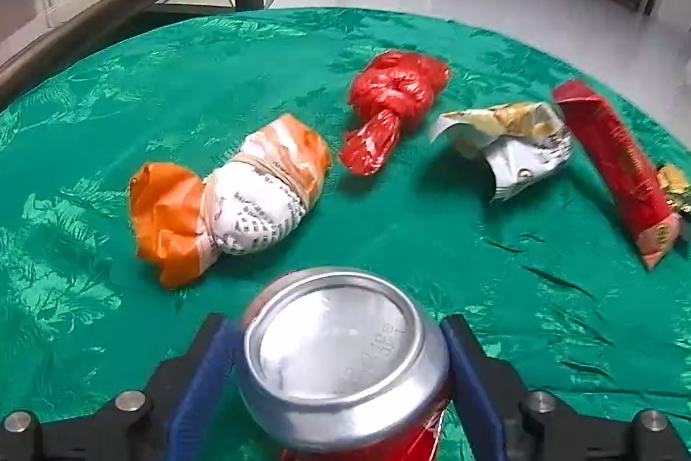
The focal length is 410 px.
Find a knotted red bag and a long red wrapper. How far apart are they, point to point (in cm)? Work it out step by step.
Knotted red bag: pixel (392, 103), depth ≈ 22.4 cm
Long red wrapper: pixel (622, 170), depth ≈ 19.9 cm
Gap in the image plane ≈ 14.4 cm
Depth gap = 22.4 - 19.9 = 2.5 cm
Distance = √(gap in the image plane² + depth gap²) = √(14.4² + 2.5²) = 14.6 cm
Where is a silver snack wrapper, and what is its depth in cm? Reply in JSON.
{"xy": [515, 143], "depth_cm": 20.0}
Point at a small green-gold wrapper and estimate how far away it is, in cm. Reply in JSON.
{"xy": [679, 190], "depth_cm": 21.7}
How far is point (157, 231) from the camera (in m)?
0.15
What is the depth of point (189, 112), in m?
0.25
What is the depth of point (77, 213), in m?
0.19
